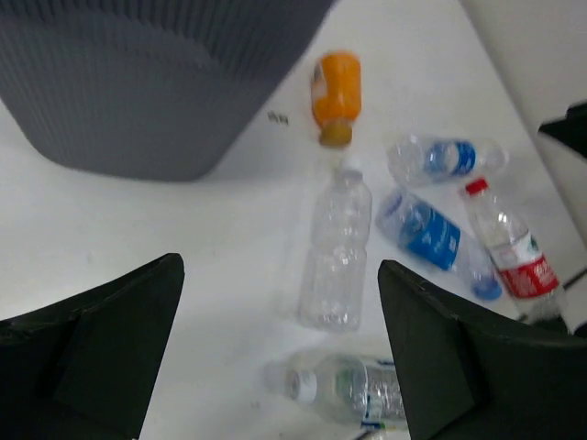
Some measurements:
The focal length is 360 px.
The orange bottle: how wide? Tell me briefly.
Answer:
Best guess: 6.3 centimetres.
How long would the orange bottle be if I held it up to a ruler? Tell me briefly.
Answer:
12.0 centimetres end to end.
depth of the orange bottle
Tell me briefly.
Answer:
45.2 centimetres or so.
